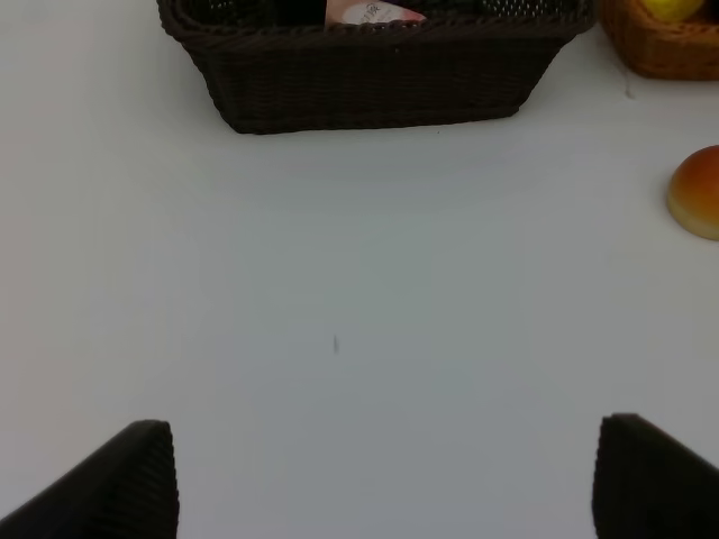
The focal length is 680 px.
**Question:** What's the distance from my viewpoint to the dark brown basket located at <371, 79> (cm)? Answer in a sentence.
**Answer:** The range from the camera to the dark brown basket located at <371, 79> is 49.9 centimetres.

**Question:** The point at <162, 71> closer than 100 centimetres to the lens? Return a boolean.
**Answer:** true

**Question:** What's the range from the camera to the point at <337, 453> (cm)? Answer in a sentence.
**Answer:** The point at <337, 453> lies at roughly 37.4 centimetres from the camera.

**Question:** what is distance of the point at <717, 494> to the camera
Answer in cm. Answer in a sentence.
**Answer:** The depth of the point at <717, 494> is 8.5 centimetres.

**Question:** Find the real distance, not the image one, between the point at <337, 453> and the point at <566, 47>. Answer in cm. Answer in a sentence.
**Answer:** The Euclidean distance from the point at <337, 453> to the point at <566, 47> measures 45.3 centimetres.

